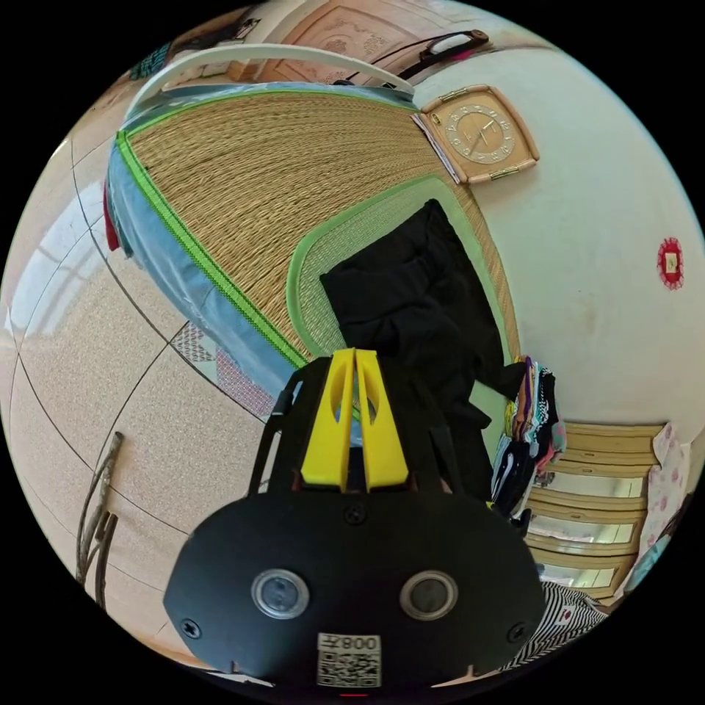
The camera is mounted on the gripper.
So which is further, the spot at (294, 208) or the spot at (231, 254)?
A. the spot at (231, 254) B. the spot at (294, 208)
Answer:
B.
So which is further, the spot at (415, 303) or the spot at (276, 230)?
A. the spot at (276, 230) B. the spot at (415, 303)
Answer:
B.
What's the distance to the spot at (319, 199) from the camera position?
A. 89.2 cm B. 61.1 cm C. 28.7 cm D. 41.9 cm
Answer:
C.
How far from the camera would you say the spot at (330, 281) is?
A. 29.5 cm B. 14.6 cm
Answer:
A.
